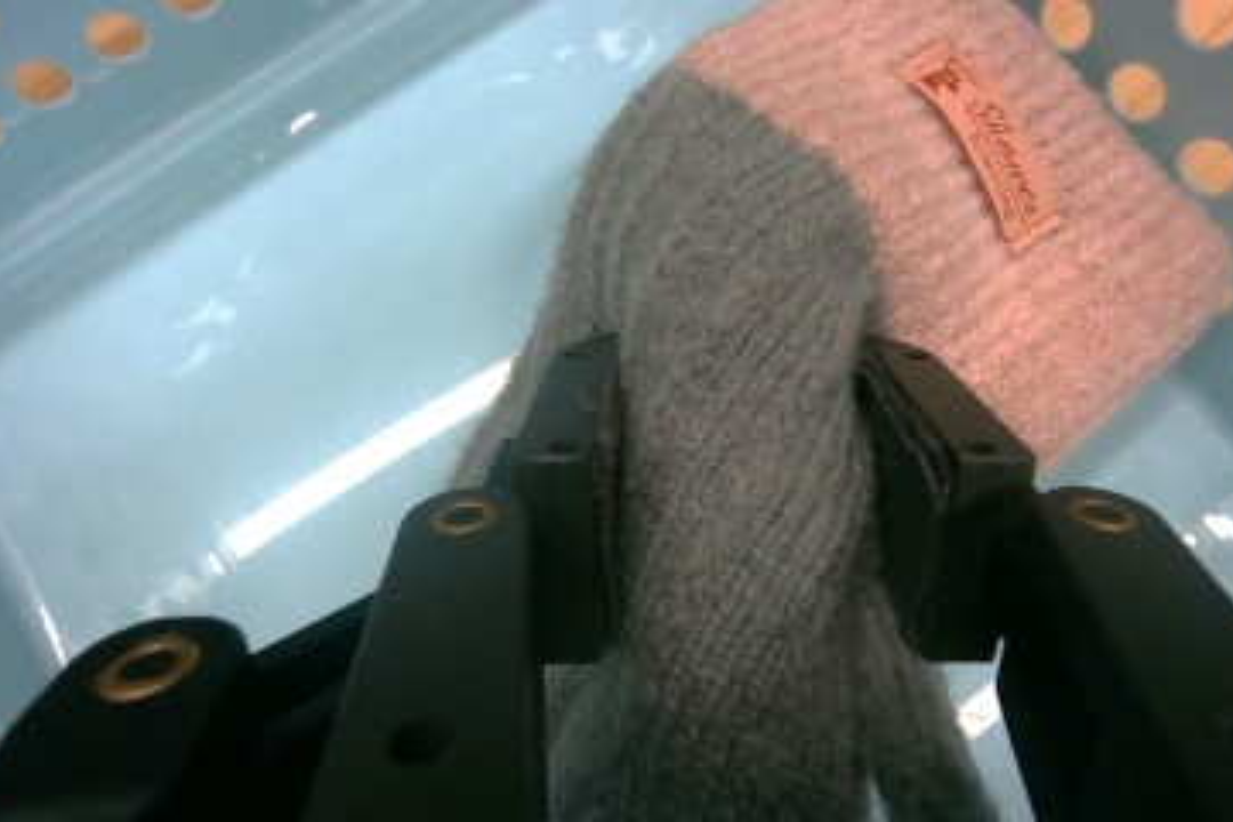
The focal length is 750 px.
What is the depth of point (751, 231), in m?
0.097
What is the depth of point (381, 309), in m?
0.148
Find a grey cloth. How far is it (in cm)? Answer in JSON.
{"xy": [762, 700], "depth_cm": 7.9}
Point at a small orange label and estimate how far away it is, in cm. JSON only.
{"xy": [943, 73], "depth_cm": 12.5}
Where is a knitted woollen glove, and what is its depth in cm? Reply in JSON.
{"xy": [782, 227], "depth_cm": 9.7}
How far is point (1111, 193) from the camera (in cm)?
12.7
